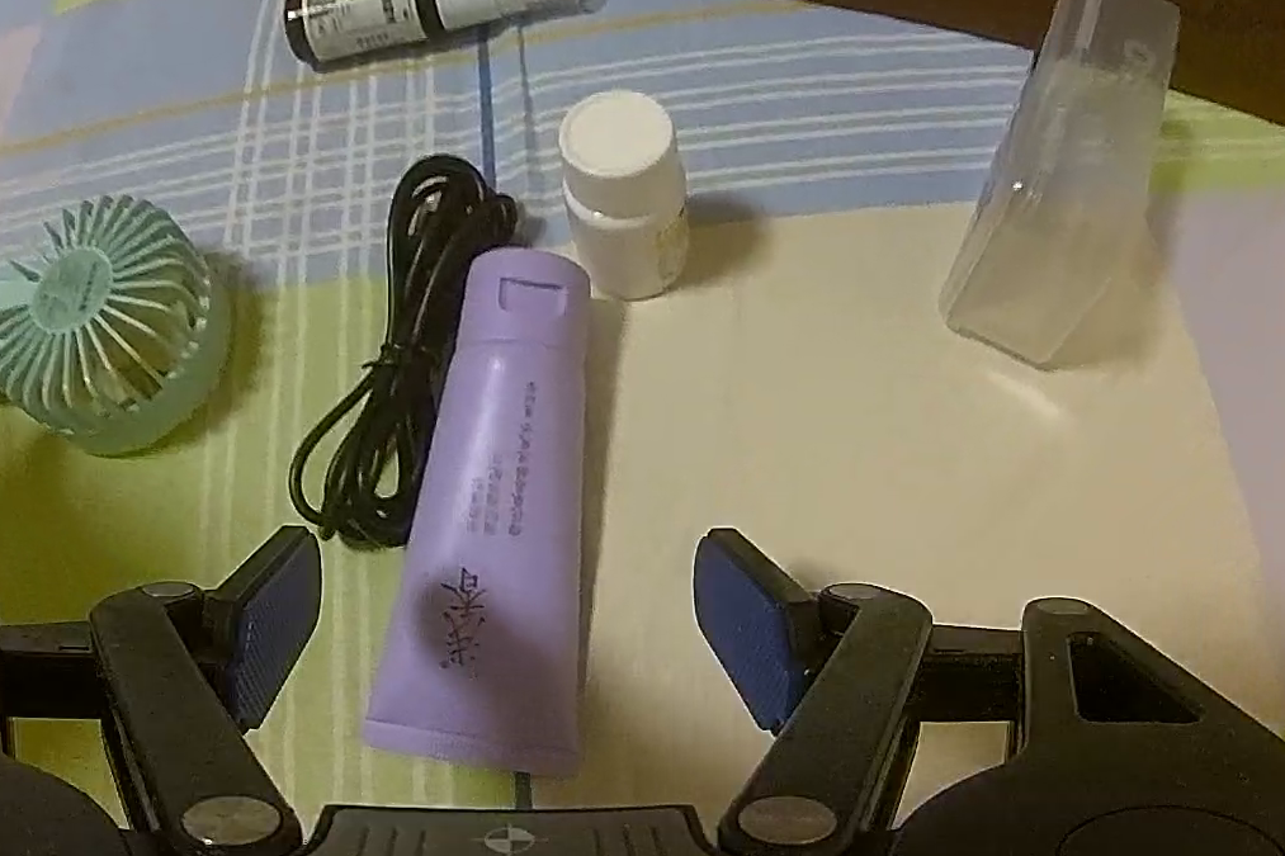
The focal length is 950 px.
Operator: Relative to the photo, should the purple tube be pushed down or up so it arrives at the small white pill bottle?
Robot: up
Operator: Is the small white pill bottle too wide relative to a 0.01 m gripper opening? Yes or no?
Robot: yes
